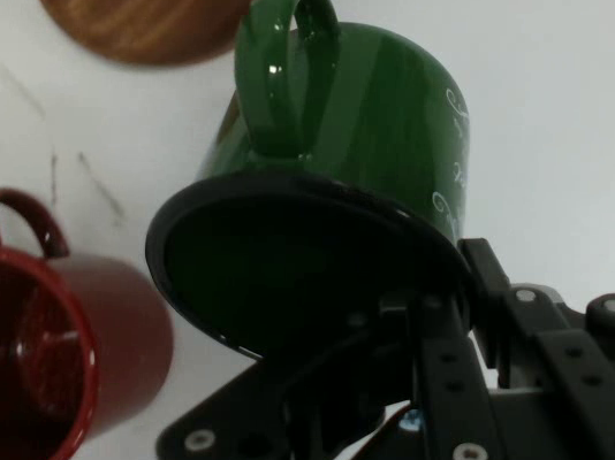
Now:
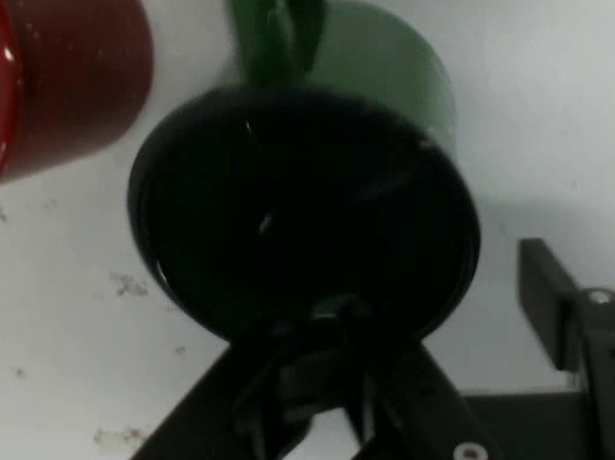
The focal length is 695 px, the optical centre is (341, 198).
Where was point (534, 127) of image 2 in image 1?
hidden
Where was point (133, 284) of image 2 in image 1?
out of view
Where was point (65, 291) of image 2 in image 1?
out of view
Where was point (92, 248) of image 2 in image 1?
out of view
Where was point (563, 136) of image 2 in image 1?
hidden
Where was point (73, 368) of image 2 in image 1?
out of view
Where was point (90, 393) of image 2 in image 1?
out of view
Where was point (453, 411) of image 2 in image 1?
on the gripper
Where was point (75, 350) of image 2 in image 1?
out of view
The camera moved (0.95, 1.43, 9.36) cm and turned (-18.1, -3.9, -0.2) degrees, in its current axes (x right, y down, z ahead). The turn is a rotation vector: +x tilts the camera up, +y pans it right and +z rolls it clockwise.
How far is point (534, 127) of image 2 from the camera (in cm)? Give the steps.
Match in image 1: hidden, so can't triangulate
Depth by eye ≈ 23.7 cm
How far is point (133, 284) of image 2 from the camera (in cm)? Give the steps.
Match in image 1: out of view, so can't triangulate
Depth by eye ≈ 27.9 cm
